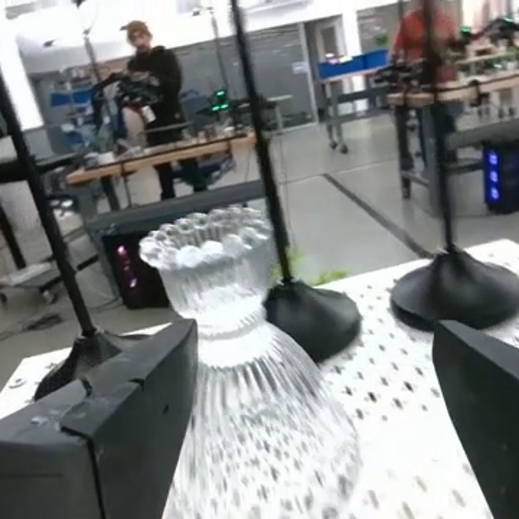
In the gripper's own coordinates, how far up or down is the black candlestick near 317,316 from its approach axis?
down by 2 inches
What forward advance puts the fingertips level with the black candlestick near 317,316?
5 inches
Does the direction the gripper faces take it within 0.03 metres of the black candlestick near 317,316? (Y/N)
N
